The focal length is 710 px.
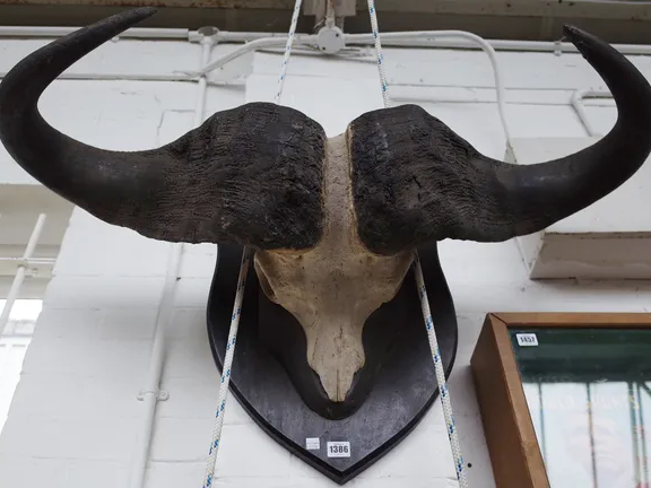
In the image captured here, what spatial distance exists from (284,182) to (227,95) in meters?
1.13

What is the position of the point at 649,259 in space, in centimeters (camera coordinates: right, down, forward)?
(71, 3, 154)

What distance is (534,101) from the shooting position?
2133 mm

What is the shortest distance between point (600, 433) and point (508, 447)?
181 millimetres

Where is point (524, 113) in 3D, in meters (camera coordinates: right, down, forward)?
(0.59, -0.38, 2.08)

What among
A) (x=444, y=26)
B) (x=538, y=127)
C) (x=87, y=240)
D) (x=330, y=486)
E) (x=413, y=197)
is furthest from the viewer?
(x=444, y=26)

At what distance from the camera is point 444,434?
1310 mm

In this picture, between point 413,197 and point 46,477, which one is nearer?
point 413,197

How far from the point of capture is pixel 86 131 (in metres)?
1.97

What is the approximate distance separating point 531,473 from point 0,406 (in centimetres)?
158

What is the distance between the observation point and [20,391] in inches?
53.8

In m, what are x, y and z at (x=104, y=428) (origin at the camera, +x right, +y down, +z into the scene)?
(-0.41, 0.35, 1.33)

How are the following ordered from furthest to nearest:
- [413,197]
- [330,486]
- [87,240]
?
[87,240] → [330,486] → [413,197]

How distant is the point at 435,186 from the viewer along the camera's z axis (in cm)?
104

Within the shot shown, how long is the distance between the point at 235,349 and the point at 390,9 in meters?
1.51

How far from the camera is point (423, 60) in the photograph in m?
2.29

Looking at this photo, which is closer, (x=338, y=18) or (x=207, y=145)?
(x=207, y=145)

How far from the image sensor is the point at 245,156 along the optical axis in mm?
1050

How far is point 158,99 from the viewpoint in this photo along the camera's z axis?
6.77ft

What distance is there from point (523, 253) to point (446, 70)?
2.78ft

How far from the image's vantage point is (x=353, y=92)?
1.98m

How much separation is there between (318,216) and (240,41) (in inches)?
55.4

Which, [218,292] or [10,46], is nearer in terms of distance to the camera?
[218,292]
